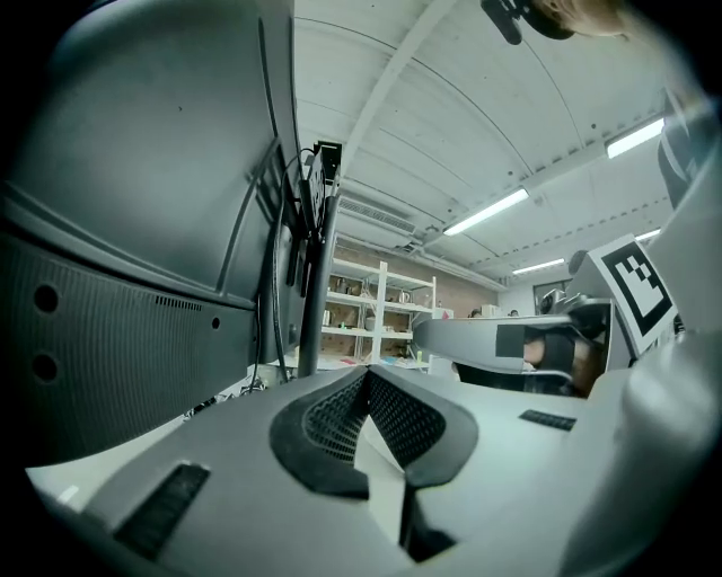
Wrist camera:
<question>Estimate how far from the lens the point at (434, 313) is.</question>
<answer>2.62 m</answer>
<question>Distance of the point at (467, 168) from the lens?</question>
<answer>1.57 m</answer>
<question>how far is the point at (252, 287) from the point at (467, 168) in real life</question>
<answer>2.34 m</answer>
